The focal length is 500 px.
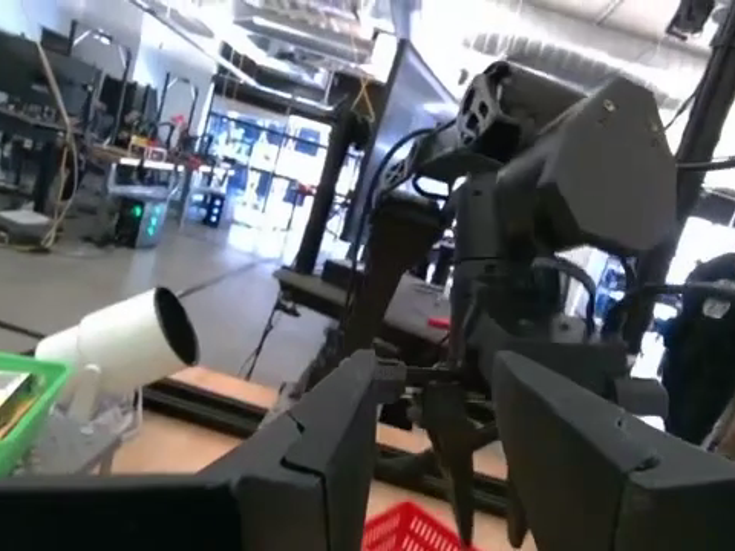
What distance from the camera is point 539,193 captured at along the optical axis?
21.3cm

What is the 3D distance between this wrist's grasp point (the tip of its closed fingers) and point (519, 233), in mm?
154

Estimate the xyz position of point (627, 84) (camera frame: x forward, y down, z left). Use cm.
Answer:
(21.7, -8.6, -11.7)

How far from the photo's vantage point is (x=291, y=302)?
3.982 ft

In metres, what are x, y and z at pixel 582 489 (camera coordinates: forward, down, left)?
(0.066, 0.029, -0.030)

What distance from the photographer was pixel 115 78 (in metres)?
4.865

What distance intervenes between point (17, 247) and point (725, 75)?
4.642 meters

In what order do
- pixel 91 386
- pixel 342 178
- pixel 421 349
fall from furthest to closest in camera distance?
pixel 342 178 → pixel 421 349 → pixel 91 386

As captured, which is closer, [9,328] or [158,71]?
[9,328]

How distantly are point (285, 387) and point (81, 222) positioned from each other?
4.419 meters

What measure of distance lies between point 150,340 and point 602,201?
0.517 metres

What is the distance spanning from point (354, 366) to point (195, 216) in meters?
5.525

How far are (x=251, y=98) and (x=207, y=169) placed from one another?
85.1cm

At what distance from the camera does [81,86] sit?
4140 mm

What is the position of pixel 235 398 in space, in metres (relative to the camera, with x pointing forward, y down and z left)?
(0.786, 0.194, 0.207)

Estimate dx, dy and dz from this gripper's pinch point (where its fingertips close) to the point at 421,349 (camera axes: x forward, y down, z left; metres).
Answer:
(0.897, 0.131, -0.096)

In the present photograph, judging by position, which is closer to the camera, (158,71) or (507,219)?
(507,219)

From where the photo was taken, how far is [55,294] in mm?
3298

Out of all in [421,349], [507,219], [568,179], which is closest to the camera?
[568,179]

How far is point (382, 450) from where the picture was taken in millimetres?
757

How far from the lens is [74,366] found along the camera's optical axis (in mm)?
566

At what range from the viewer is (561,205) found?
0.203 metres

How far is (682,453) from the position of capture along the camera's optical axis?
0.197ft

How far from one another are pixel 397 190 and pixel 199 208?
5102 mm

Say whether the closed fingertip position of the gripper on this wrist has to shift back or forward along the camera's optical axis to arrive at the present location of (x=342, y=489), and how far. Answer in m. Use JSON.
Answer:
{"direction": "back", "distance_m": 0.041}

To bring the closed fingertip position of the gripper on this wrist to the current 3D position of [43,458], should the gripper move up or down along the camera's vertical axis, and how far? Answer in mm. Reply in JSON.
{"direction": "down", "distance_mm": 112}

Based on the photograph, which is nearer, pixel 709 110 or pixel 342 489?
pixel 342 489
